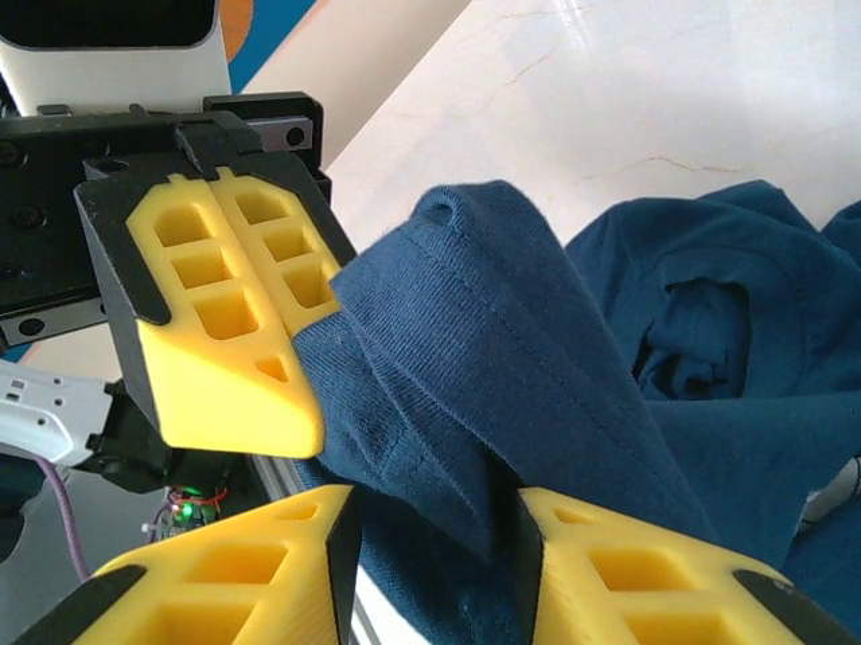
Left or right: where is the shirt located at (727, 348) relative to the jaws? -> The shirt located at (727, 348)? right.
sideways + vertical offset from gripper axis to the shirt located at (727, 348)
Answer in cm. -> You'd move 16.2cm right and 7.1cm down.
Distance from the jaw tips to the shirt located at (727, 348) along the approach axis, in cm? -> 18.5cm in the pointing direction.
